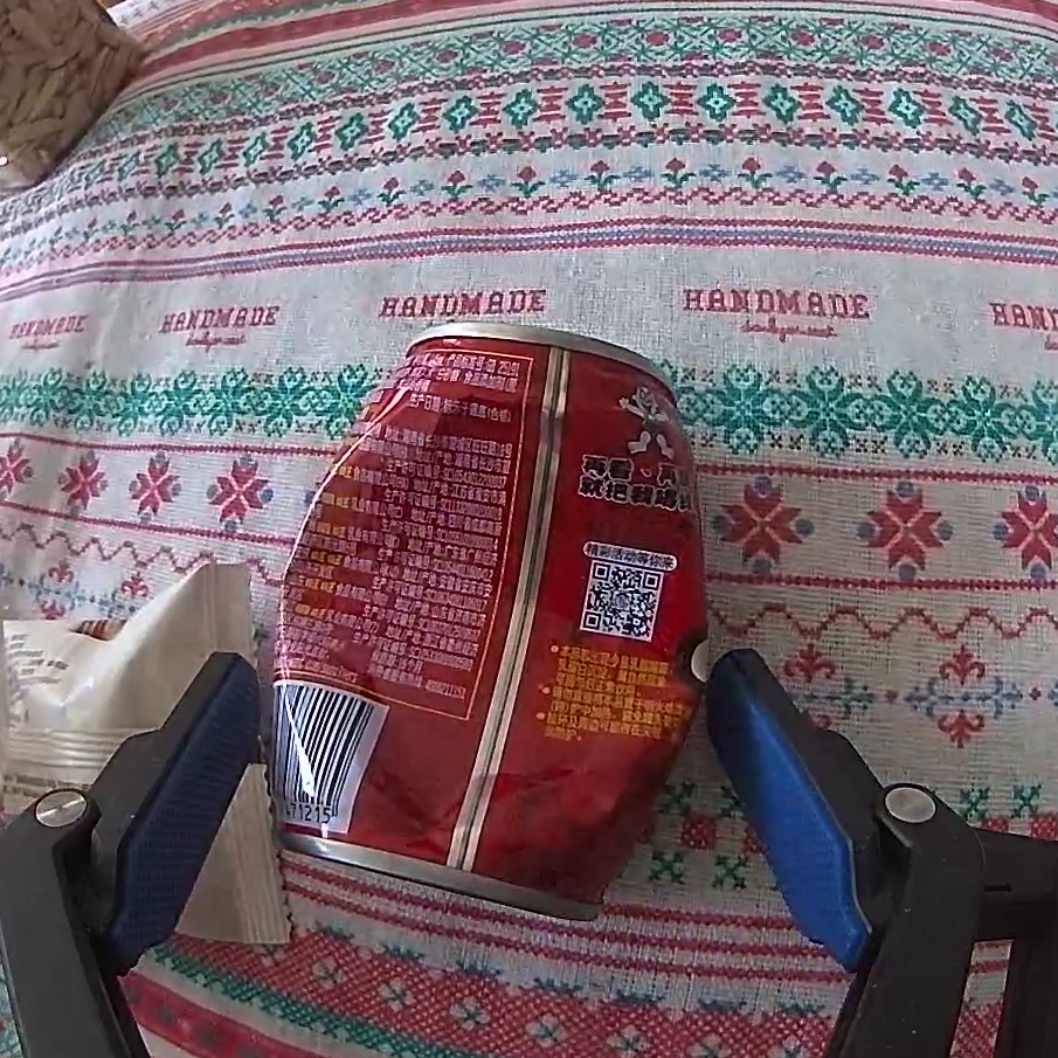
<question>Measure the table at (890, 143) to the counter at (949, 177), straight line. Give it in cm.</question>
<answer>1.8 centimeters.</answer>
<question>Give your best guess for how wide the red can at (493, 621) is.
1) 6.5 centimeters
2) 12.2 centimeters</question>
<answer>1</answer>
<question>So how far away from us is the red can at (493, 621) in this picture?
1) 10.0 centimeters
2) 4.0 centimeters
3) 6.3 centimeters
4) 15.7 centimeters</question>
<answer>1</answer>
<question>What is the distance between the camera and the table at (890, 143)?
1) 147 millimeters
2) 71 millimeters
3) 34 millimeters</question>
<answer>1</answer>
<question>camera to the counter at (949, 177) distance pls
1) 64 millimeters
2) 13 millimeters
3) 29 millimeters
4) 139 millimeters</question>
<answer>4</answer>
